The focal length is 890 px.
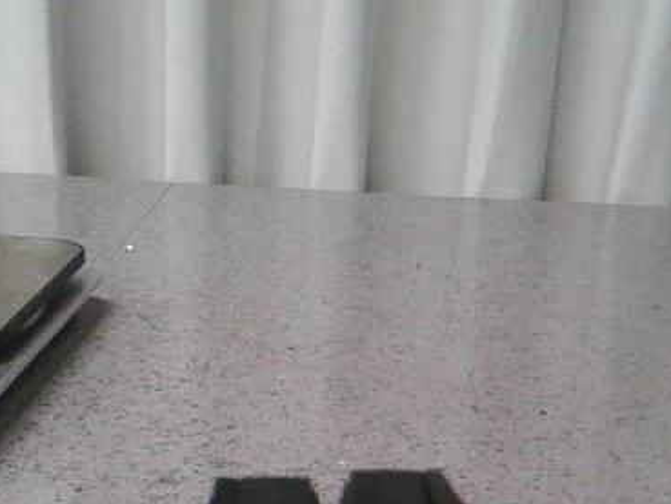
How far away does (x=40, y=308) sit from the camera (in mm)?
406

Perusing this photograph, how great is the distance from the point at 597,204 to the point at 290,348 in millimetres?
435

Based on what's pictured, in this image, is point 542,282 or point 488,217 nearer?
point 542,282

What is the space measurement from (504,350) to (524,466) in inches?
4.64

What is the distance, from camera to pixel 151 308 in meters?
0.491

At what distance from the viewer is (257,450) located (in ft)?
1.149

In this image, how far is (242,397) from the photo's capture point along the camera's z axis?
393 mm

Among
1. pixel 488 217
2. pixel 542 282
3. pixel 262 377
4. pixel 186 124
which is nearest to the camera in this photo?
pixel 262 377

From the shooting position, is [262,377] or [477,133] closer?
[262,377]

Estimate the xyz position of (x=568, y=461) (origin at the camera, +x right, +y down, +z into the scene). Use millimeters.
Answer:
(93, 84, 358)

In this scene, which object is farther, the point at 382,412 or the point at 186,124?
the point at 186,124

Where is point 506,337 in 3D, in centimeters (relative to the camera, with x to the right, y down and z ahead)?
(9.1, 4.6, 48.0)

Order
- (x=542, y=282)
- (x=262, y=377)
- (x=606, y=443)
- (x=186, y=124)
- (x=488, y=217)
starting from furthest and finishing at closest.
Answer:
(x=186, y=124), (x=488, y=217), (x=542, y=282), (x=262, y=377), (x=606, y=443)

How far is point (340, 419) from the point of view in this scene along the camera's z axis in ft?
1.247

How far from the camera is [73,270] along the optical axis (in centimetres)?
44.6

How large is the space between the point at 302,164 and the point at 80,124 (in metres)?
0.200

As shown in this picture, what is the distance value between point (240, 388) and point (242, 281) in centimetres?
14.8

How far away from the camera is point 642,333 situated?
497 mm

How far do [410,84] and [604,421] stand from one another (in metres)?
0.448

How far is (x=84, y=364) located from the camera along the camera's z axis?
41.5 centimetres

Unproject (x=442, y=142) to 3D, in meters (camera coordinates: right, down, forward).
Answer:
(0.094, -0.095, 0.795)

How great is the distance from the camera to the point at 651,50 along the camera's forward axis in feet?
2.487

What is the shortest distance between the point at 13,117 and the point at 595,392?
574 mm
